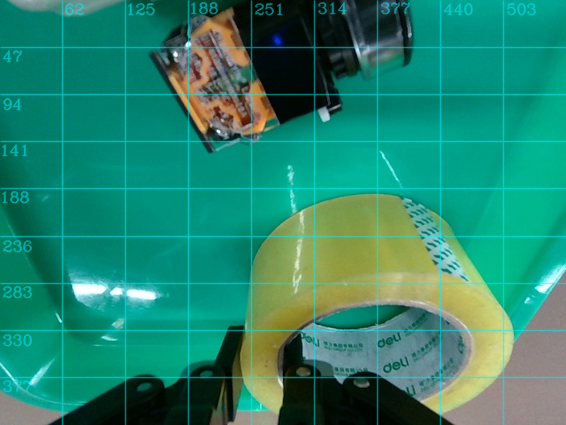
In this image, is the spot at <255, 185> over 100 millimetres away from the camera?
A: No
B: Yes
B: Yes
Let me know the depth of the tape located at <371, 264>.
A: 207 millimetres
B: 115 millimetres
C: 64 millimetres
B: 115 millimetres
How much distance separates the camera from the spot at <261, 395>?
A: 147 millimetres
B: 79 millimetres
A: 147 millimetres
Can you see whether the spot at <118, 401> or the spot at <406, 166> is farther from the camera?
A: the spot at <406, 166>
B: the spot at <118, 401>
A: the spot at <406, 166>
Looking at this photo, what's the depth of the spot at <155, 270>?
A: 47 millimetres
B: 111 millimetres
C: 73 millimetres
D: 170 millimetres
D: 170 millimetres
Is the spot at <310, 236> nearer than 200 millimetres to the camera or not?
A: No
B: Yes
B: Yes
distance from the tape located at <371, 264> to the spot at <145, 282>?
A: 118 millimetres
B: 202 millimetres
A: 118 millimetres
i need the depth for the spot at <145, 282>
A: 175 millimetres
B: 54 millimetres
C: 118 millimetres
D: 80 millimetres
A: 175 millimetres
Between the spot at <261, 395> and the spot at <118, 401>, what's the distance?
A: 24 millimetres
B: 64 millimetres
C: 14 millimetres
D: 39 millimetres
B: 64 millimetres
